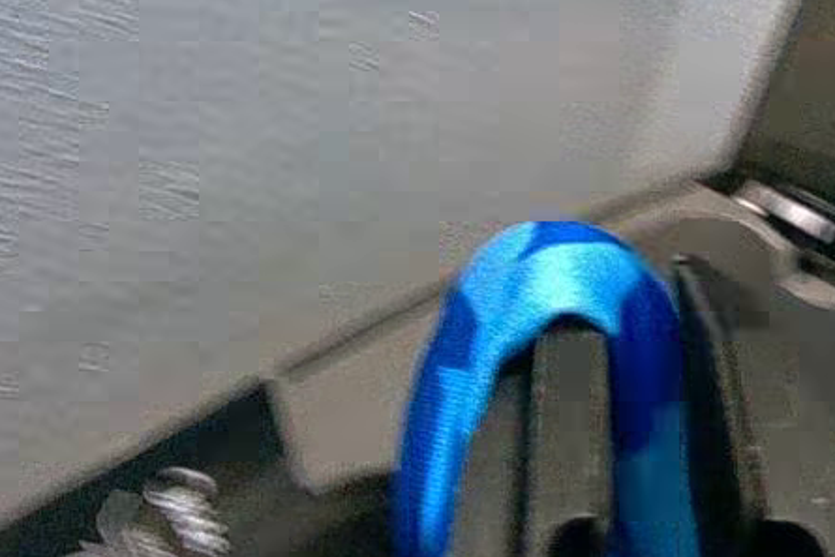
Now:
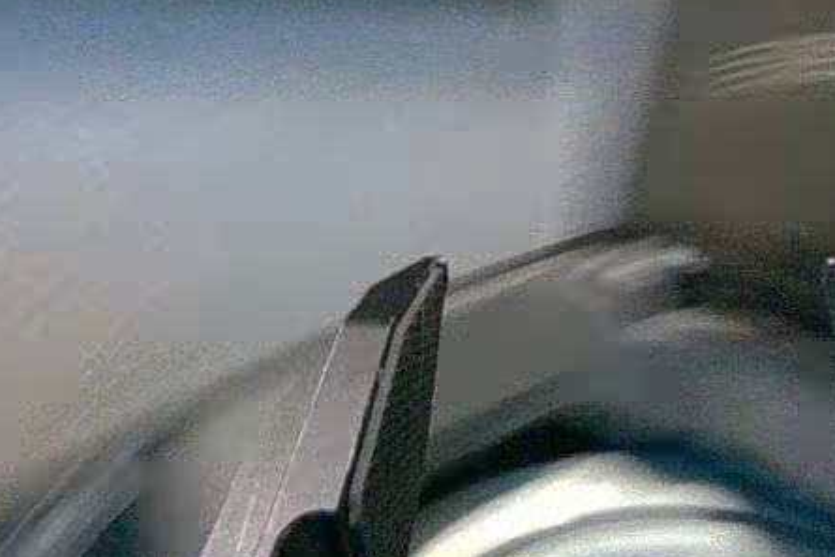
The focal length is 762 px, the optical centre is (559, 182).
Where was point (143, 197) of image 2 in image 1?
out of view
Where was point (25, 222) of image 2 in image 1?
out of view
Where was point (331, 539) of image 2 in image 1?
on the gripper
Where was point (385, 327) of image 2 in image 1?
on the gripper
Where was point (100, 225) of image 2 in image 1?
out of view
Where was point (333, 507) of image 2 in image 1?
on the gripper
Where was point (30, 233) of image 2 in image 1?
out of view
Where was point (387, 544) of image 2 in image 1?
on the gripper
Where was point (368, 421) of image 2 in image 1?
on the gripper
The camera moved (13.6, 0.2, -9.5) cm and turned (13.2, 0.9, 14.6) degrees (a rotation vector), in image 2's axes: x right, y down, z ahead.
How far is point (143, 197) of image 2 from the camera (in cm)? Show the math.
Match in image 1: out of view, so can't triangulate
Depth by eye ≈ 47.1 cm
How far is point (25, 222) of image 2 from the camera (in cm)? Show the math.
Match in image 1: out of view, so can't triangulate
Depth by eye ≈ 42.3 cm
